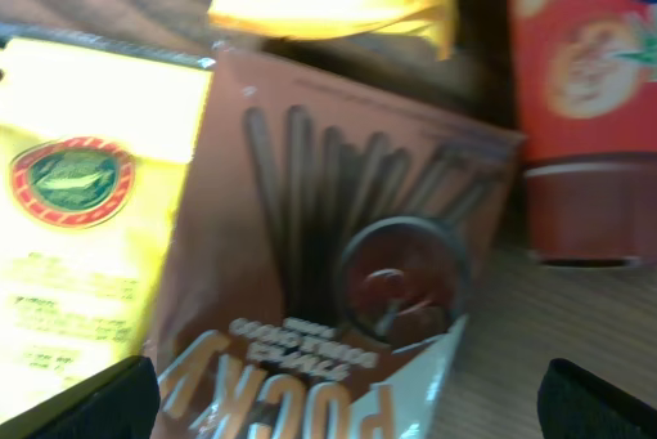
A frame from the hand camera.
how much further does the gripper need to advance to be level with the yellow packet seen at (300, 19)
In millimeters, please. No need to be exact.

40 millimeters

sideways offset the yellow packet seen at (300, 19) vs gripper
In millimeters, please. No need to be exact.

10 millimeters to the left

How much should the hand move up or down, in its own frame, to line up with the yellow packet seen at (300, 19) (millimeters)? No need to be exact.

74 millimeters up

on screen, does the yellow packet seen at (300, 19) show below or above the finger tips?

above

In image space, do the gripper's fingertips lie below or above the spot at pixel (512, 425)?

above

